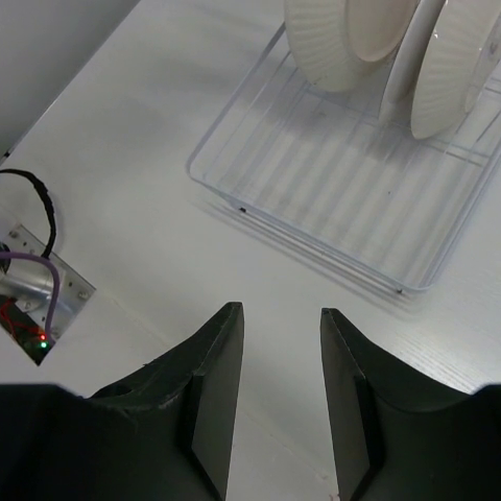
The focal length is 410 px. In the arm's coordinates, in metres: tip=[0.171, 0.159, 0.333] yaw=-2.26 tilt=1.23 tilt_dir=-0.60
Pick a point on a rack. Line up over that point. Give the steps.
Rack: at (373, 200)
Where the gripper would land: (357, 380)
Offset right in the image ≈ 0.036 m
Offset up in the image ≈ 0.219 m
Image right, in the arm's axes = (cos(yaw), sin(yaw)) = (cos(-2.26), sin(-2.26)) = (-0.636, -0.772)
Image up, in the arm's axes = (-sin(yaw), cos(yaw)) = (0.772, -0.636)
Move = offset right × image right + offset up × image up = 0.036 × (-0.636, -0.772) + 0.219 × (0.772, -0.636) = (0.146, -0.167) m
New position = tip + move = (0.171, 0.159) + (0.146, -0.167) = (0.317, -0.008) m
Distance to move = √(0.146² + (-0.167)²) = 0.222 m
Lined up before the move (within 0.02 m)? 0.222 ≥ 0.02, so no
